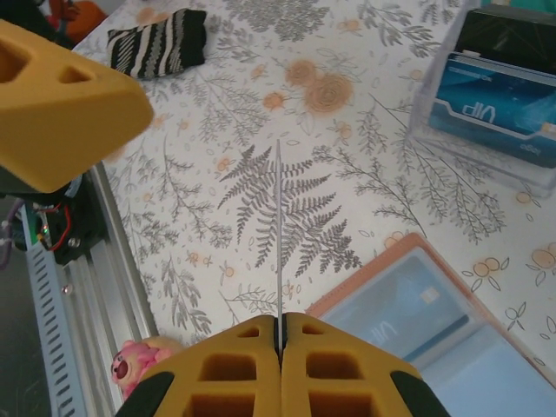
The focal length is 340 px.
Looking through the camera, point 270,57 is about 14.4 inches away.
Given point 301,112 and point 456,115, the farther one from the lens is point 301,112.
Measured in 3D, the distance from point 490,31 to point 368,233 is 6.2 inches.
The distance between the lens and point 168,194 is 14.2 inches.
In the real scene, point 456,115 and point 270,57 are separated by 8.2 inches, point to point.
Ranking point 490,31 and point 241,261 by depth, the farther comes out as point 241,261.
